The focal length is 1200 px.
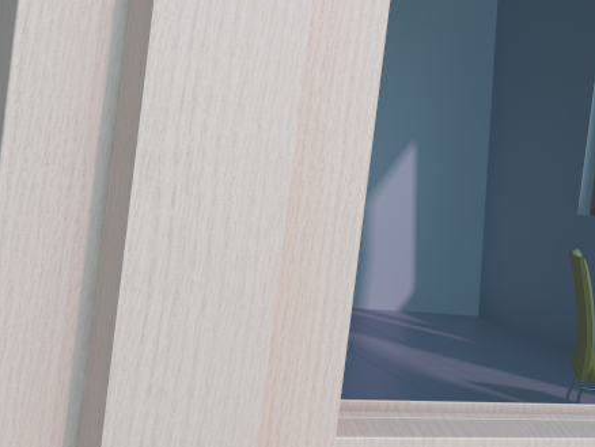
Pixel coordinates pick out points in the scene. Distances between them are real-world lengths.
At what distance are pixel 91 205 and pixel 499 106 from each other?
22.1 ft

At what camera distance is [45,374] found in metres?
0.54

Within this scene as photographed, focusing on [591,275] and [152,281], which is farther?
[591,275]

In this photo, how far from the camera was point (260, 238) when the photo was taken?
54cm

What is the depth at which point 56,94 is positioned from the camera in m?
0.53

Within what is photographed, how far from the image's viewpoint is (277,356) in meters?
0.58

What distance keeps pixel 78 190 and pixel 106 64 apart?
6 centimetres

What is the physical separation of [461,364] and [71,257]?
5044mm

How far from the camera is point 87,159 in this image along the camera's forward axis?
21.1 inches

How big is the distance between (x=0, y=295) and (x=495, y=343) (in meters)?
5.82

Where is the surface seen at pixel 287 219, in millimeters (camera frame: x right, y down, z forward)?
(-4, -2, 570)

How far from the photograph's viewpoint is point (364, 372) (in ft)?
16.5

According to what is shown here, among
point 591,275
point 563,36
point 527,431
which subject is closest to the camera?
point 527,431

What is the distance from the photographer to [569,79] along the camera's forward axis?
642cm

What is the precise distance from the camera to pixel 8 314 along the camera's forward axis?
532 millimetres

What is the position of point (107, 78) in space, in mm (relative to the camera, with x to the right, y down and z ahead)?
(-82, -63, 534)

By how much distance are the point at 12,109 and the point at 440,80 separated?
6690 millimetres

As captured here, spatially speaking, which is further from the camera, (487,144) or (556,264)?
(487,144)

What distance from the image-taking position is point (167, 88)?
518mm

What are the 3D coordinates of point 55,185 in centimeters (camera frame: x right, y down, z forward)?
(-10, -2, 53)

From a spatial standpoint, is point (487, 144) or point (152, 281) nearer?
point (152, 281)

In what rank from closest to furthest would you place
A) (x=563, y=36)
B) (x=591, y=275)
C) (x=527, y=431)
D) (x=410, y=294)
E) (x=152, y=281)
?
(x=152, y=281)
(x=527, y=431)
(x=591, y=275)
(x=563, y=36)
(x=410, y=294)

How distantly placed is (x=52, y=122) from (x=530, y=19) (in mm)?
6594
